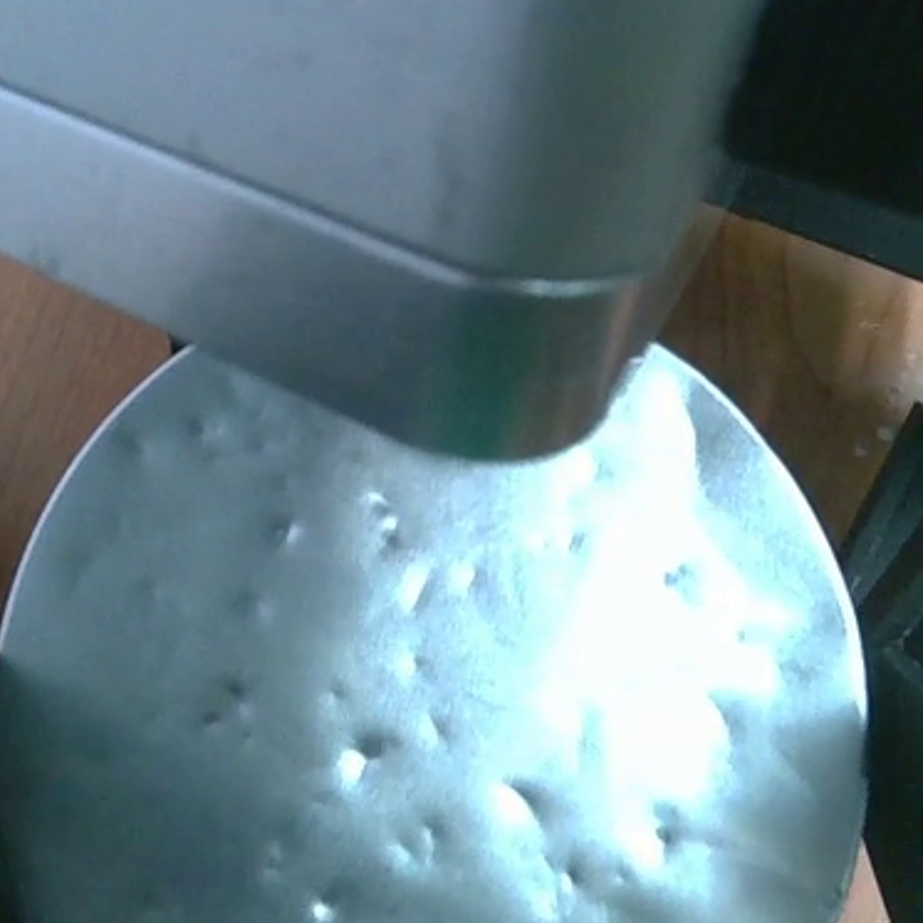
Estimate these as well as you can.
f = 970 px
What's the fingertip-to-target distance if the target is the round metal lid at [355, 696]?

About 0.9 cm straight-line.

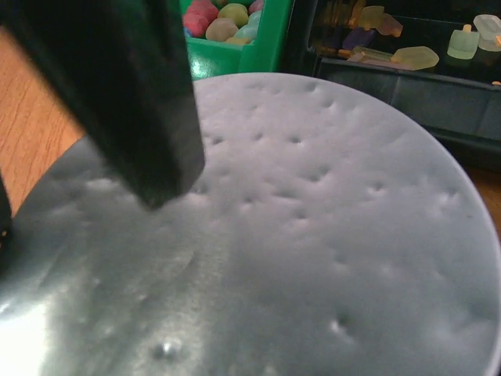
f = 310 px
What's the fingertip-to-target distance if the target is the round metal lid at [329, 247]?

About 5.4 cm straight-line.

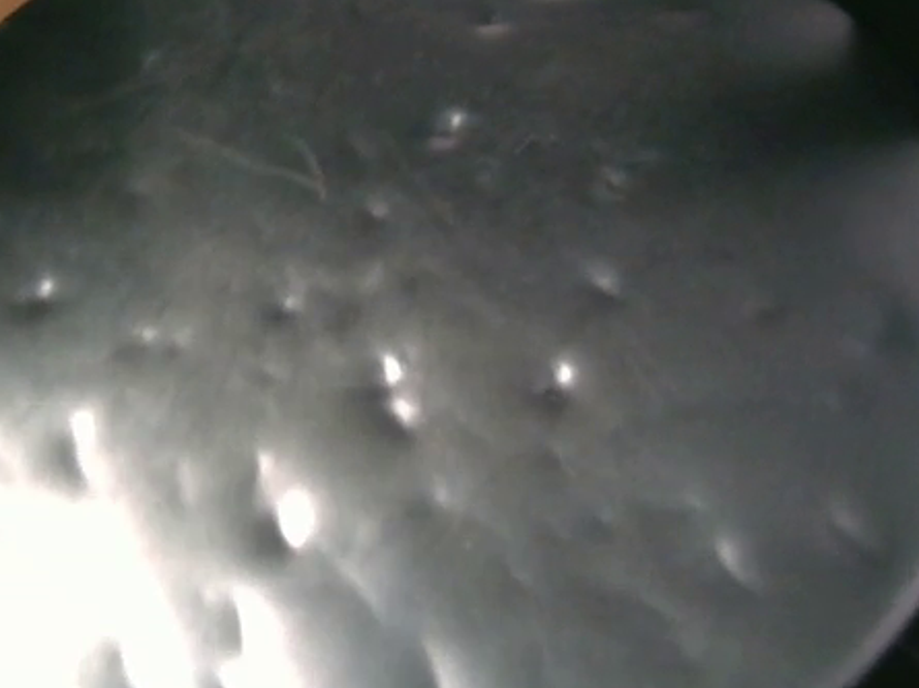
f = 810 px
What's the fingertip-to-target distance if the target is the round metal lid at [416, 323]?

About 5.1 cm straight-line.

